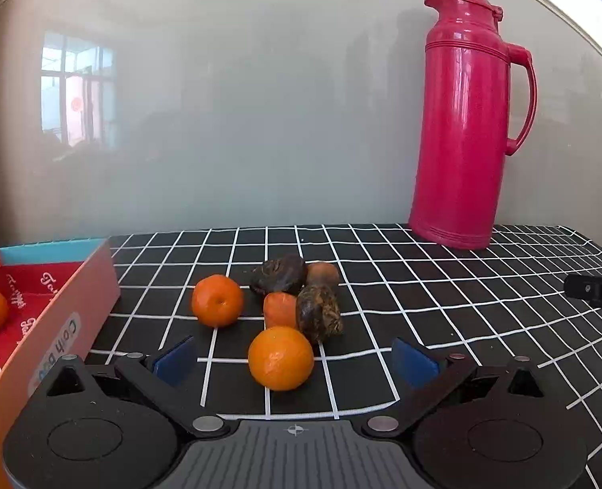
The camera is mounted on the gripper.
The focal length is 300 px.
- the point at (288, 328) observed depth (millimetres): 170
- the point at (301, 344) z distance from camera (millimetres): 161
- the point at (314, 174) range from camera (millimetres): 422
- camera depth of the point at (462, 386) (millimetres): 73
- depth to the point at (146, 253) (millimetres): 327
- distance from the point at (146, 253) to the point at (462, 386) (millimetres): 348
